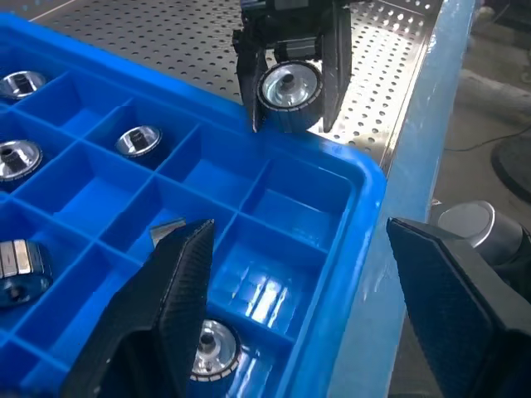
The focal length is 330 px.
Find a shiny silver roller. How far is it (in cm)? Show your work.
Location: (25, 264)
Endpoints: (26, 240), (26, 302)
Span in pixels = 302 - 240 = 62 px
Physical span: about 3.3 cm
Distance from the camera = focal length * physical span / span in pixels = 330 * 3.3 / 62 = 17.6 cm
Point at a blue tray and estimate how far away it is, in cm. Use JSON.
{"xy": [294, 199], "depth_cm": 23.4}
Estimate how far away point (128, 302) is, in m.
0.065
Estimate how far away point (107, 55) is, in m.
0.230
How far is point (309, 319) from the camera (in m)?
0.152
